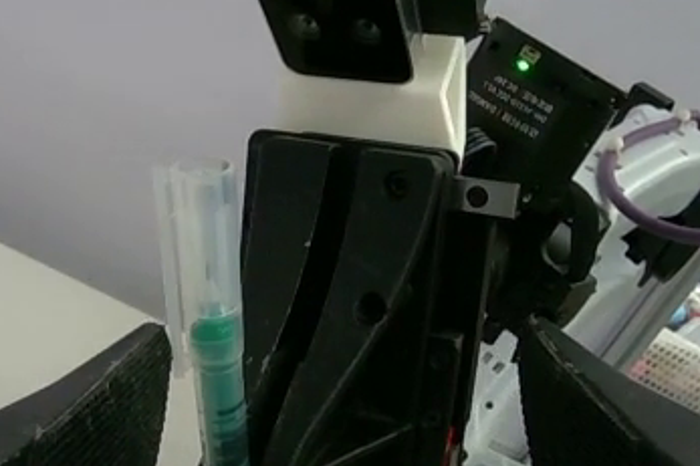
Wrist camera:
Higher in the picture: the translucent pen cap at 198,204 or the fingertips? the translucent pen cap at 198,204
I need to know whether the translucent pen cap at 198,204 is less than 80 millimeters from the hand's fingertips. yes
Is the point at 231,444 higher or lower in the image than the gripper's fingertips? lower
